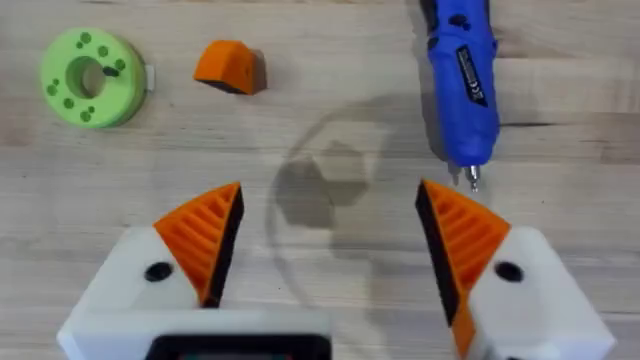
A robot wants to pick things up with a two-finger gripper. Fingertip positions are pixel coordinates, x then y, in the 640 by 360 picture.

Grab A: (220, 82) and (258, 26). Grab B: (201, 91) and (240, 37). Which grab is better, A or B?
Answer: B

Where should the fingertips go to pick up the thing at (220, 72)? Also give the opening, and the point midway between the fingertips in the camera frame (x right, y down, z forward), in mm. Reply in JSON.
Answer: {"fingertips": [[206, 26], [235, 105]], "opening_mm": 63, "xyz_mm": [-79, -83, 280]}

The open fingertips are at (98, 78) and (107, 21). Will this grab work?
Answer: Yes

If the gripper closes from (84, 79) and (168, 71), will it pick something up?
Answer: Yes

